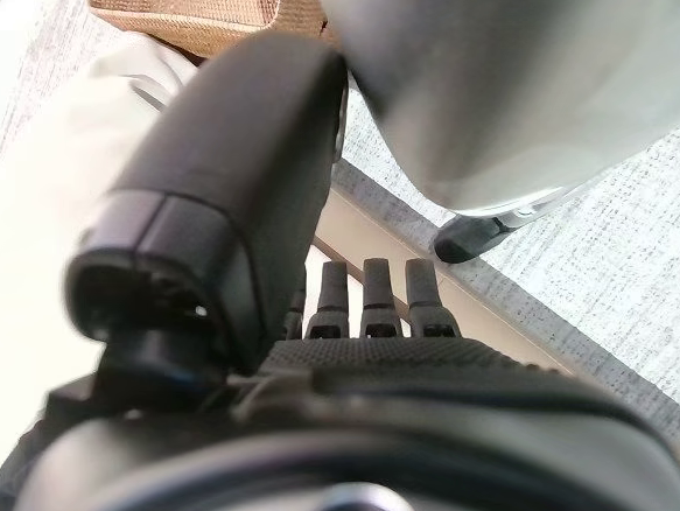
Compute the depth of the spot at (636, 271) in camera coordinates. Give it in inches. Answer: 23.8
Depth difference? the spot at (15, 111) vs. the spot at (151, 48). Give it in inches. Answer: 30.1
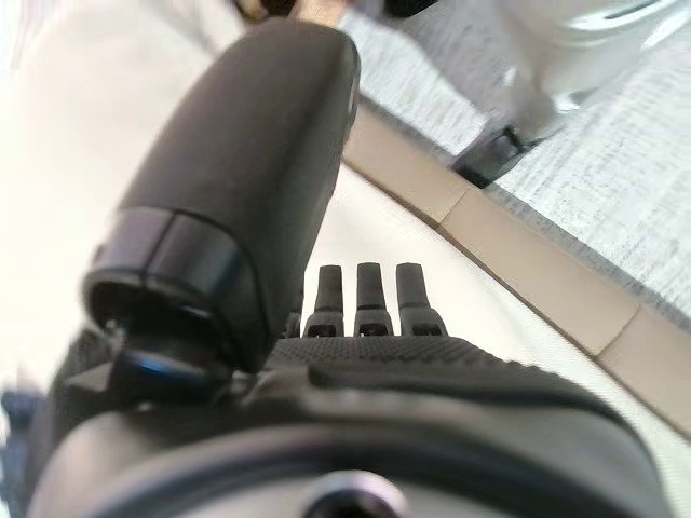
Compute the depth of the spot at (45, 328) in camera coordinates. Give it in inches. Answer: 15.0
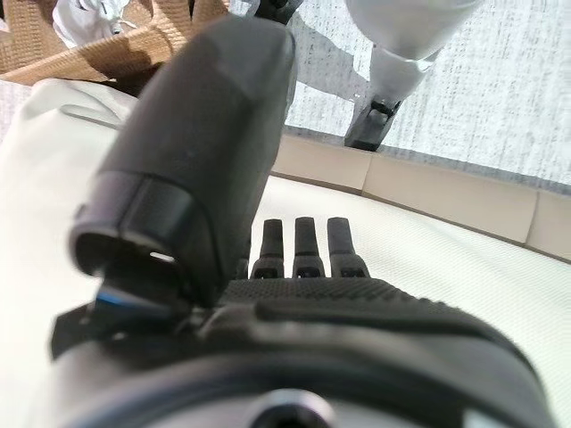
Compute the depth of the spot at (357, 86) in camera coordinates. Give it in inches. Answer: 24.6
